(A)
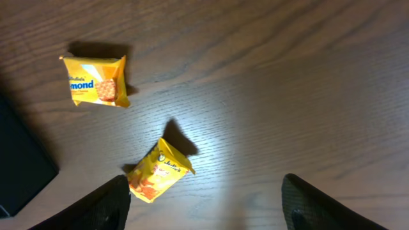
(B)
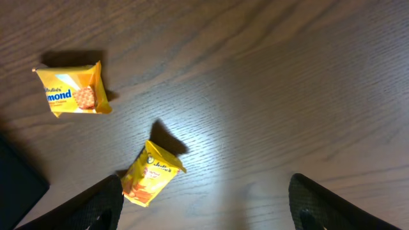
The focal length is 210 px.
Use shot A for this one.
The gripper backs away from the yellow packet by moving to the right.
